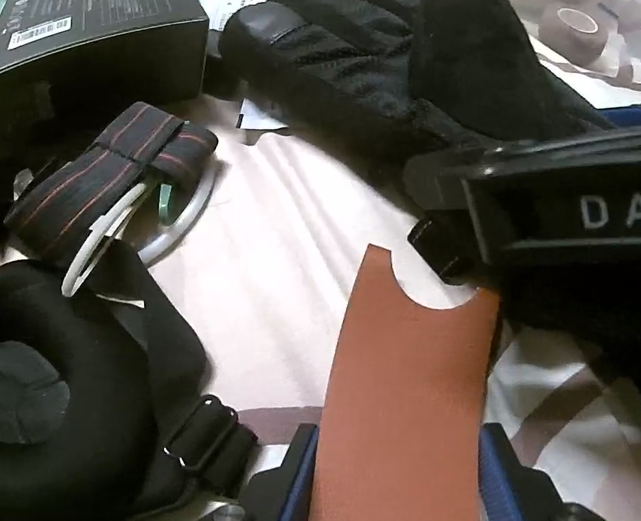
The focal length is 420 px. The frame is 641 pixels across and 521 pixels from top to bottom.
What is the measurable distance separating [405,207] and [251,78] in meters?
0.088

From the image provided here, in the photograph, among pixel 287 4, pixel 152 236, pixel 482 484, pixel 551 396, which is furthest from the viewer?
pixel 287 4

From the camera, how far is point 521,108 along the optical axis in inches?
4.60

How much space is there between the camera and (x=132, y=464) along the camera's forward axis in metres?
0.099

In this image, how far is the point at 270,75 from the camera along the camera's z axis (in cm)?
15.9

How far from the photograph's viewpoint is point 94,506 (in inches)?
3.62

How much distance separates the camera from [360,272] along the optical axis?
0.449ft

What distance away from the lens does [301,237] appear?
0.482 ft

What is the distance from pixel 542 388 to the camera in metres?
0.114

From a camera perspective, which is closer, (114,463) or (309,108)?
(114,463)

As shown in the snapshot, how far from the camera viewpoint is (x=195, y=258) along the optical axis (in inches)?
5.76

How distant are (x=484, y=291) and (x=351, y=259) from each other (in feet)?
0.149

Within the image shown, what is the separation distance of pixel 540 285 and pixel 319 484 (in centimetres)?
8.5

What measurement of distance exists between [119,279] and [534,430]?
0.475 ft

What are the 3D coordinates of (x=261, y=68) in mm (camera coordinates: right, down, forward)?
(-27, -79, 161)

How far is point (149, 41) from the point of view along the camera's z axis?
14.3cm

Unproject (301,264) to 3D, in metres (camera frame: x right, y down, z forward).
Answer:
(-0.006, 0.001, 0.141)

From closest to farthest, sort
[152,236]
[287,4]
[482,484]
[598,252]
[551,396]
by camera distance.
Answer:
[598,252] → [482,484] → [551,396] → [152,236] → [287,4]

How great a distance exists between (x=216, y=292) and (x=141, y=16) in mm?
115

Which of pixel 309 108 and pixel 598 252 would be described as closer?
pixel 598 252

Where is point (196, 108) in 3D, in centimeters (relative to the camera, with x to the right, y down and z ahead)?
(-6.2, -7.4, 19.0)

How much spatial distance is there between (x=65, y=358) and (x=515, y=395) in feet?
0.463
